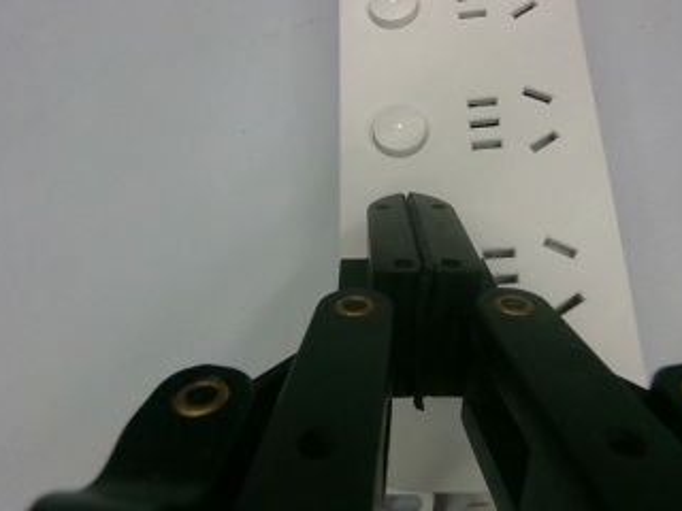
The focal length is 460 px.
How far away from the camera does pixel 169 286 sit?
0.166 m

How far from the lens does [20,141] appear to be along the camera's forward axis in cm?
20.3

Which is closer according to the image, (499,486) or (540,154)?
(499,486)

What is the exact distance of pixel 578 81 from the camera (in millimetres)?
122

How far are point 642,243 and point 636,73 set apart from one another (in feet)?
0.204

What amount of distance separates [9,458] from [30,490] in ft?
0.046

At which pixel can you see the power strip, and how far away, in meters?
(455, 118), 0.127 meters

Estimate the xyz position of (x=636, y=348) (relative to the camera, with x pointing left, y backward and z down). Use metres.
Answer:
(-0.067, -0.100, 0.021)

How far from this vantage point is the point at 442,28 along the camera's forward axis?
0.137 meters

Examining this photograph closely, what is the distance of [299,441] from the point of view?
5.2 centimetres

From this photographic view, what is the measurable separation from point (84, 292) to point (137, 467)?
0.141m

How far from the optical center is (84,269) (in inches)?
6.94

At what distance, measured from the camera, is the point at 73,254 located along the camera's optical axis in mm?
179

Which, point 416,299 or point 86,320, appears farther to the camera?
point 86,320

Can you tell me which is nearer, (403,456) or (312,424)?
(312,424)

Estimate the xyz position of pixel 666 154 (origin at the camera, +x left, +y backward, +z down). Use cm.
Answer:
(-10.5, -14.2, -3.3)

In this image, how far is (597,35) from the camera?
15.9 cm

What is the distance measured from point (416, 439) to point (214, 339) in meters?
0.089
